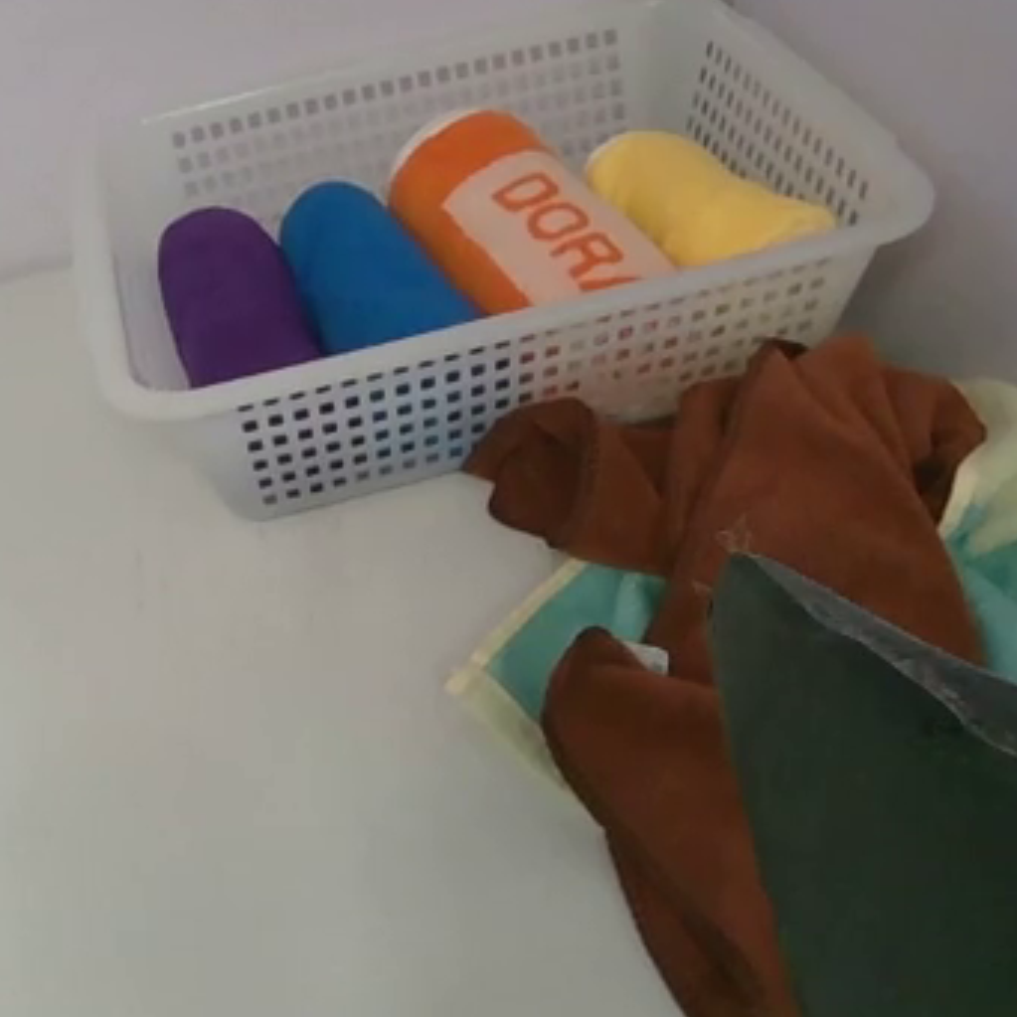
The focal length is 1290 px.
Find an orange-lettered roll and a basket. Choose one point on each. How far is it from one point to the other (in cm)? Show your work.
Orange-lettered roll: pixel (532, 240), depth ≈ 56.2 cm
Basket: pixel (311, 433), depth ≈ 52.2 cm
Offset across the image ≈ 12.8 cm
Depth offset = 56.2 − 52.2 = 4.0 cm
Straight-line distance = √(offset across the image² + depth offset²) = √(12.8² + 4.0²) = 13.4 cm
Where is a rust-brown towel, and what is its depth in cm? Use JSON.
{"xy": [803, 454], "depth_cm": 47.4}
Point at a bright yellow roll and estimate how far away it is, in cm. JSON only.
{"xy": [708, 210], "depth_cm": 56.6}
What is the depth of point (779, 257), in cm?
49.4
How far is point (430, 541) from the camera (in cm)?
55.1
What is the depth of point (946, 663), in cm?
10.9
